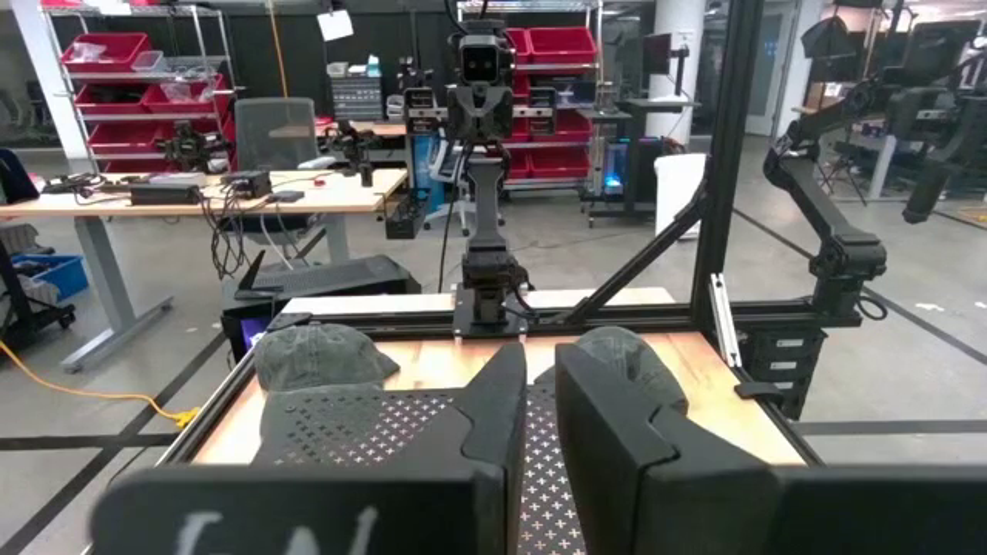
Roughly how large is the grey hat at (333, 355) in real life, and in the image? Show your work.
Real size ≈ 17.4 cm
Opposite edges: (254, 360), (382, 353)
Size in the image = sqrt((382 - 254)^2 + (360 - 353)^2) = 128 px
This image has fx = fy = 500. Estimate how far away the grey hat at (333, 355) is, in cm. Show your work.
Distance from the camera = focal length * real size / size in the image = 500 * 17.4 / 128 = 68.0 cm
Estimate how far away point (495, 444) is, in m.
0.06
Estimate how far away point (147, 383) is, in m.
2.24
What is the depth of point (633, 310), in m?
0.90
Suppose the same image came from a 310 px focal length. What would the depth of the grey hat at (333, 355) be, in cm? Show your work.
Distance from the camera = focal length * real size / size in the image = 310 * 17.4 / 128 = 42.1 cm
